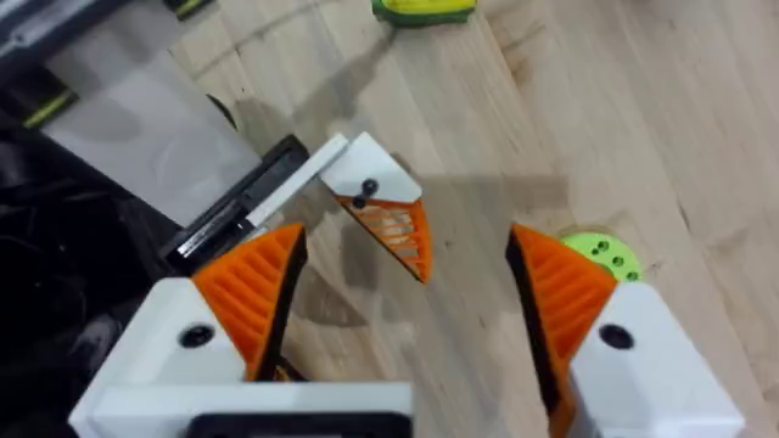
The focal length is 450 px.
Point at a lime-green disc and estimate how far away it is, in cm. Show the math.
Position in the image: (597, 245)
Edge pixels: (579, 233), (642, 275)
Span in pixels = sqrt((642 - 579)**2 + (275 - 233)**2) = 76 px
Actual span ~ 6.5 cm
Distance from the camera = focal length * actual span / span in pixels = 450 * 6.5 / 76 = 38.5 cm
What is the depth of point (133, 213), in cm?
132.6
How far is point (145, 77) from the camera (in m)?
0.177
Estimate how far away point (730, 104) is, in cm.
39.1
